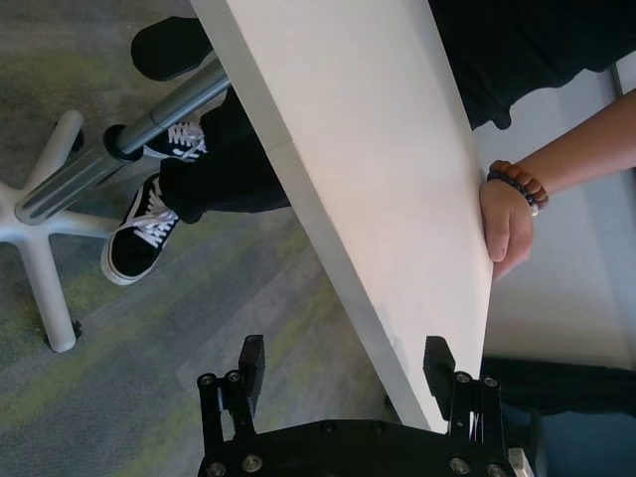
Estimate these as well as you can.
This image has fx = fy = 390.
The camera depth at the point at (393, 147) is 251 millimeters.
From where the picture was taken, the point at (537, 241) is about 1300 millimeters away.
The depth of the point at (549, 309) is 1383 millimeters.
The point at (29, 273) sits 701 millimeters from the camera.
From where the picture was taken, the point at (130, 158) is about 491 millimeters away.
The z-distance from the camera to the point at (430, 214) is 285 millimeters.
The estimated depth of the point at (342, 82) from the camera is 208 millimeters.
A straight line from the point at (537, 241) to the point at (29, 273) would be 1390 millimeters long.
